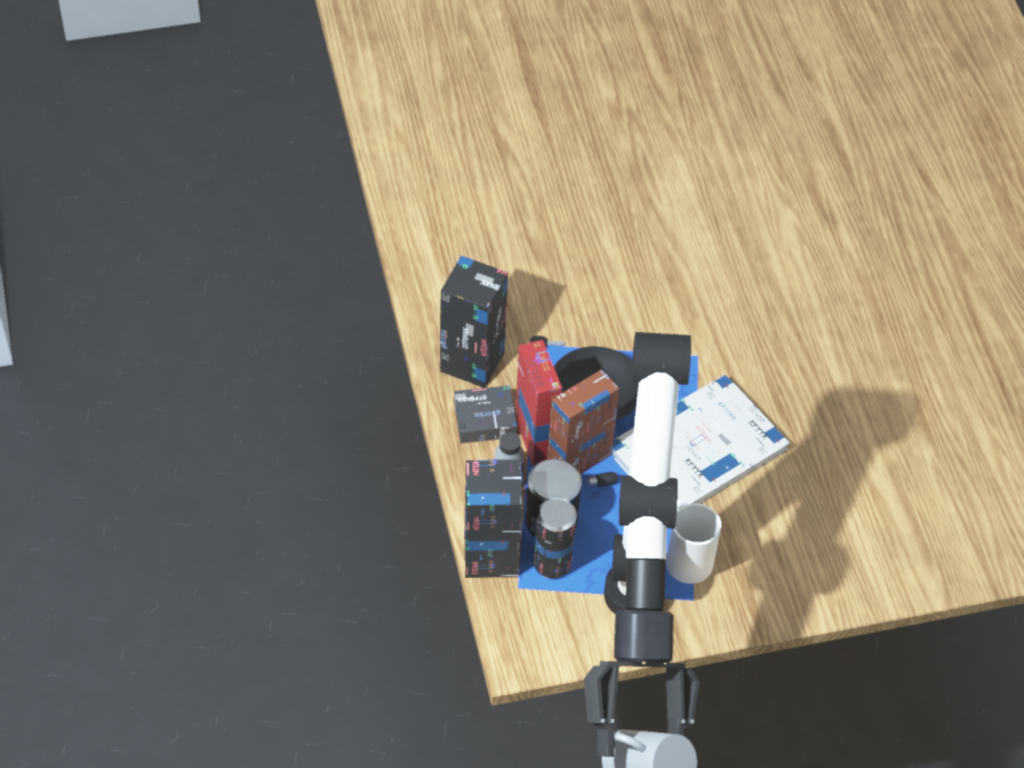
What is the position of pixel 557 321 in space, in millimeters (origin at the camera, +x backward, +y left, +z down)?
(-3327, -69, -94)

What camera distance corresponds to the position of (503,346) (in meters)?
3.27

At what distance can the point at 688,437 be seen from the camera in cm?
318.6

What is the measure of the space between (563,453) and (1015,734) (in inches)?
43.12

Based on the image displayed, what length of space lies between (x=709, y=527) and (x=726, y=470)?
138 millimetres

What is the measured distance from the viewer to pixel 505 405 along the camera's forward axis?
319.7 centimetres

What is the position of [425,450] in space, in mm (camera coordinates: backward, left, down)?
(-3995, 157, 121)

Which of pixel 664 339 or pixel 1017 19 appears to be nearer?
pixel 664 339

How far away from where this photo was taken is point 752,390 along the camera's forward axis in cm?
326.2

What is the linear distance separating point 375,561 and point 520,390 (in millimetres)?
824

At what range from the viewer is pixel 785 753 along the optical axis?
3.66 meters

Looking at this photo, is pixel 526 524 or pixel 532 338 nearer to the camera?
pixel 526 524

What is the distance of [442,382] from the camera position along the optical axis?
325.4cm

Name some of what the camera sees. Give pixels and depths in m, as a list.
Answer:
- box [473,321]: 3.130 m

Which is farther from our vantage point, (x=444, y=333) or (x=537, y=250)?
(x=537, y=250)

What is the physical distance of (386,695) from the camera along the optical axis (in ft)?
12.15

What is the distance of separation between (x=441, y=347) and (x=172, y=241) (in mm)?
1207

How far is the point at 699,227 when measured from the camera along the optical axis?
3.44 m
